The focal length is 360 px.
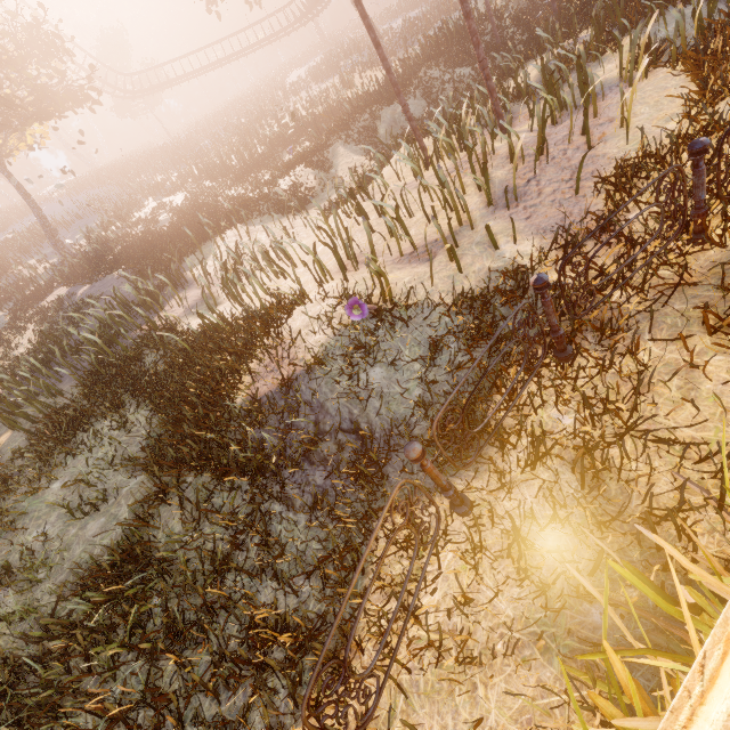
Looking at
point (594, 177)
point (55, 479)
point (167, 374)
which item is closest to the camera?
point (594, 177)

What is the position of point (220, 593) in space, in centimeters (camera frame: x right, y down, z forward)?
(-156, 247, 394)

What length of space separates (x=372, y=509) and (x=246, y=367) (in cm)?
322

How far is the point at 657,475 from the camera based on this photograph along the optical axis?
310 centimetres

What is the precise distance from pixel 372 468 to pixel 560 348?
258cm

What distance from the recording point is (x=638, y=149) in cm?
533

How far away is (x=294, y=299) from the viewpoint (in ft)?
21.9

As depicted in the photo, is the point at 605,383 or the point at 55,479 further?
the point at 55,479

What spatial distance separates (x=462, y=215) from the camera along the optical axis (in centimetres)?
675

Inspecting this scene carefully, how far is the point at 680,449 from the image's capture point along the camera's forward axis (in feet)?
10.3

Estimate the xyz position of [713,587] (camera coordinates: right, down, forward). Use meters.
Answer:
(2.12, 1.35, 2.22)

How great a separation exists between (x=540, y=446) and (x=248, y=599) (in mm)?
3435

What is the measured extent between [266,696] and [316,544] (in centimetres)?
139

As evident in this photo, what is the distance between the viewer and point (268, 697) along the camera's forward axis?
10.7ft

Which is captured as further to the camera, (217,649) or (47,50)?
(47,50)

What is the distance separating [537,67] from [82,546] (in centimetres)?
1430

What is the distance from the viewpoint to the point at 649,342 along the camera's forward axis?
3846mm

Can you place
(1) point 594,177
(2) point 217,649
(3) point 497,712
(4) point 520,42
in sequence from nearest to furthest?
(3) point 497,712, (2) point 217,649, (1) point 594,177, (4) point 520,42

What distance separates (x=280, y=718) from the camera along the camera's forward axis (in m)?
3.27

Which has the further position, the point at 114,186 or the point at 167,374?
the point at 114,186

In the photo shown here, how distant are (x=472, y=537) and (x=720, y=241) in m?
4.00

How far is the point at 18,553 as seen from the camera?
18.8 ft

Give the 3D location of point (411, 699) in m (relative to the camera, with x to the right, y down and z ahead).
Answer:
(0.38, 2.74, 2.98)
